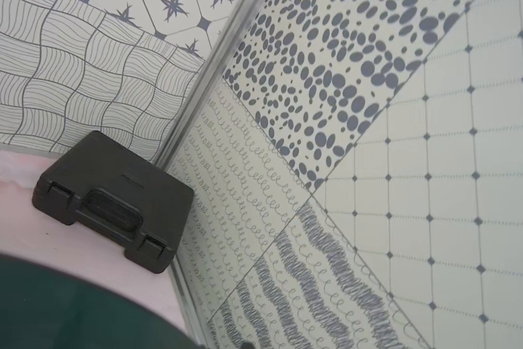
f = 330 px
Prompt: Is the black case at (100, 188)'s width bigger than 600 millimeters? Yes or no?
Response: No.

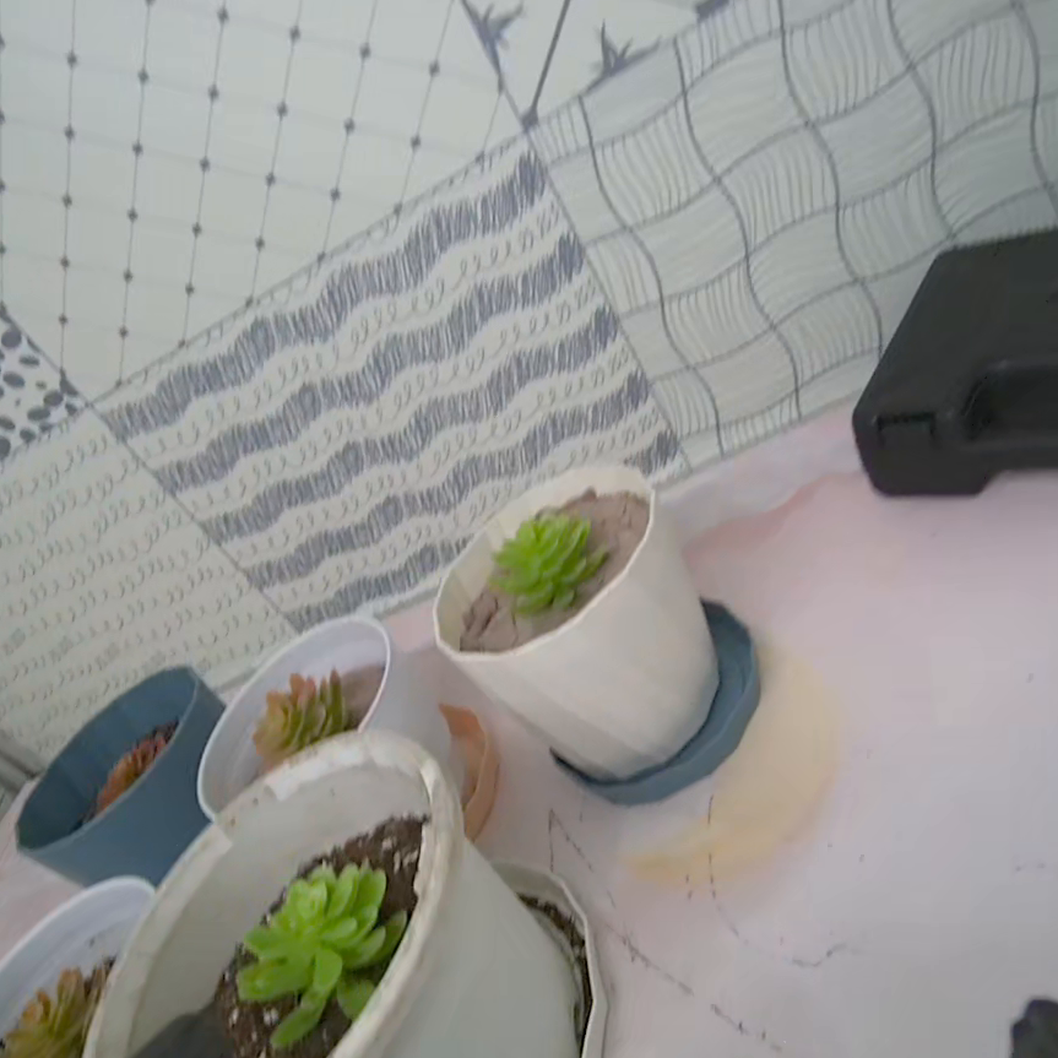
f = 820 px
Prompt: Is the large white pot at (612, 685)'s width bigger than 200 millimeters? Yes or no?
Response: No.

